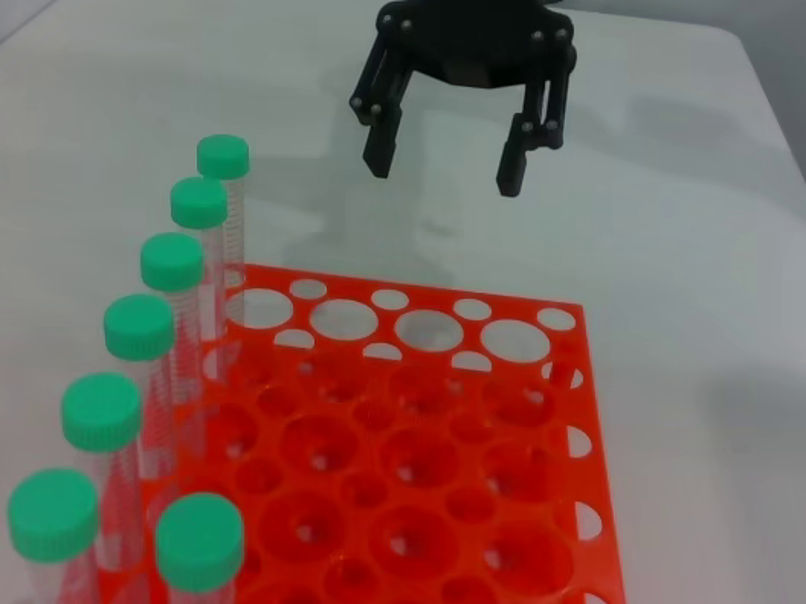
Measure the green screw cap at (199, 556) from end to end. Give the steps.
True span ~ 2.3 cm
Edges: (199, 493), (199, 592)
Span in the image = 592 - 493 = 99 px
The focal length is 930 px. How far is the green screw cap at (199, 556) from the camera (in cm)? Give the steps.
Depth = focal length * true span / span in the image = 930 * 2.3 / 99 = 21.6 cm
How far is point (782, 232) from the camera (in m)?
0.57
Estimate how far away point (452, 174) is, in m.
0.60
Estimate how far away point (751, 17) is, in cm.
83.7
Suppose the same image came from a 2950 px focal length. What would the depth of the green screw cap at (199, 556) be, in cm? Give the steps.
Depth = focal length * true span / span in the image = 2950 * 2.3 / 99 = 68.5 cm
